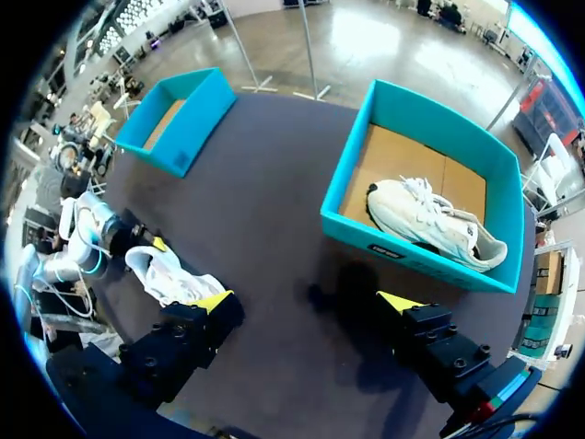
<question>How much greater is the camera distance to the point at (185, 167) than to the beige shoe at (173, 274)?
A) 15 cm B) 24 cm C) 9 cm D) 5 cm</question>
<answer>A</answer>
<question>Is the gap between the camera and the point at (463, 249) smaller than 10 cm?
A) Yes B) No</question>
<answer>B</answer>
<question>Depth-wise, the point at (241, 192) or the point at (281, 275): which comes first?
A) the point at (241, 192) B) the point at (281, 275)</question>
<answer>B</answer>
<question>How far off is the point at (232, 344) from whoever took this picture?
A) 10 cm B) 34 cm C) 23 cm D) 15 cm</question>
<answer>B</answer>
